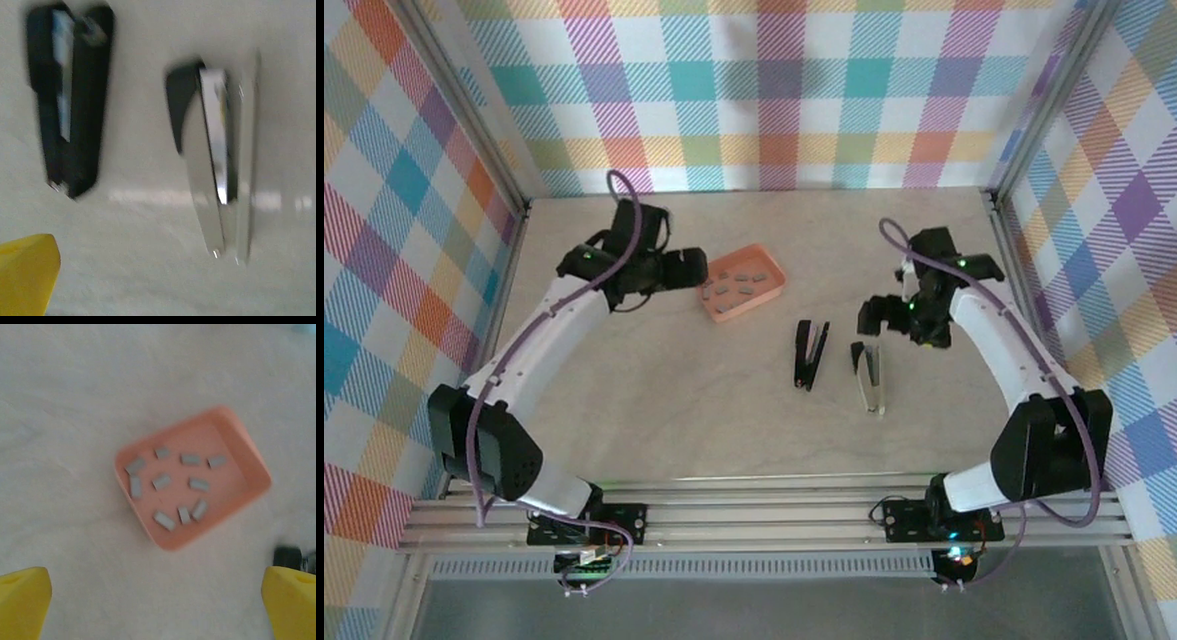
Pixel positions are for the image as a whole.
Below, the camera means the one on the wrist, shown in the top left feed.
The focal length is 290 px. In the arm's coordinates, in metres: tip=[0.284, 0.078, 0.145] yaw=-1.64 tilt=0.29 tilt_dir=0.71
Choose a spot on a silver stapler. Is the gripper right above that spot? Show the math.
Silver stapler: pixel (213, 152)
Where the gripper would land: (237, 144)
Error right in the image: about -0.017 m
Error up in the image: about -0.005 m
Image right, in the arm's axes = (cos(yaw), sin(yaw)) = (cos(-1.64), sin(-1.64)) = (-0.069, -0.998)
Image up, in the arm's axes = (-sin(yaw), cos(yaw)) = (0.998, -0.069)
Move = error right * image right + error up * image up = -0.017 * (-0.069, -0.998) + (-0.005) * (0.998, -0.069) = (-0.004, 0.017) m
Goal = tip + move = (0.284, 0.078) + (-0.004, 0.017) = (0.280, 0.095) m
Distance to move = sqrt((-0.004)^2 + 0.017^2) = 0.017 m
Lined up (within 0.02 m)? 0.017 < 0.02, so yes
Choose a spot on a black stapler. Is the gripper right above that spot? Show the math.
Black stapler: pixel (72, 114)
Where the gripper would land: (237, 144)
Error right in the image: about -0.126 m
Error up in the image: about 0.020 m
Image right, in the arm's axes = (cos(yaw), sin(yaw)) = (cos(-1.64), sin(-1.64)) = (-0.069, -0.998)
Image up, in the arm's axes = (-sin(yaw), cos(yaw)) = (0.998, -0.069)
Move = error right * image right + error up * image up = -0.126 * (-0.069, -0.998) + 0.020 * (0.998, -0.069) = (0.029, 0.124) m
Goal = tip + move = (0.284, 0.078) + (0.029, 0.124) = (0.313, 0.202) m
Distance to move = sqrt(0.029^2 + 0.124^2) = 0.127 m
Lined up (within 0.02 m)? 0.127 >= 0.02, so no
